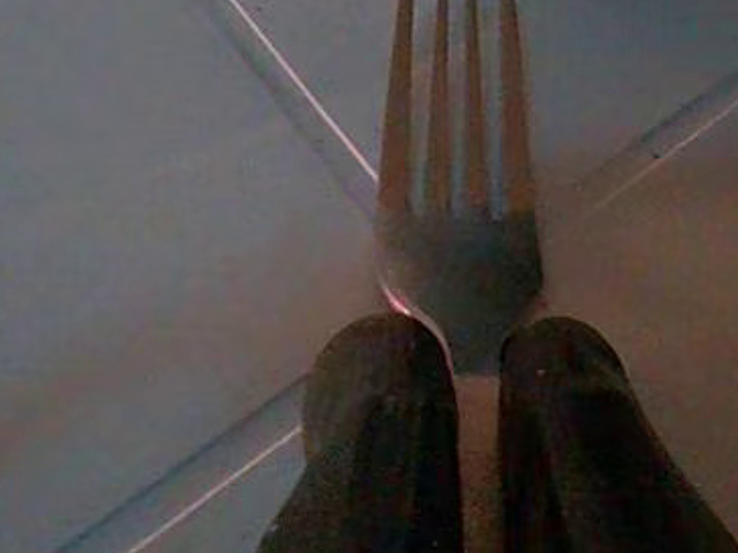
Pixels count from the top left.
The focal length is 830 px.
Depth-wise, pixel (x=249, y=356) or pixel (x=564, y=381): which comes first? pixel (x=564, y=381)
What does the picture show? A fork lies between two dark gripper fingers, over a pale surface crossed by lines.
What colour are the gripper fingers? The gripper fingers are very dark, nearly black.
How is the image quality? The image is dim, grainy and a little blurry.
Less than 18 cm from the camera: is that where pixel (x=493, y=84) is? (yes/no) yes
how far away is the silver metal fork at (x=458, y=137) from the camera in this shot about 13.0 cm
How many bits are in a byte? Eight bits
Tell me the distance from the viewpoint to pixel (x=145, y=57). about 14.1 cm
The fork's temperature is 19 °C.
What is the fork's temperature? The fork's temperature is 19 °C.
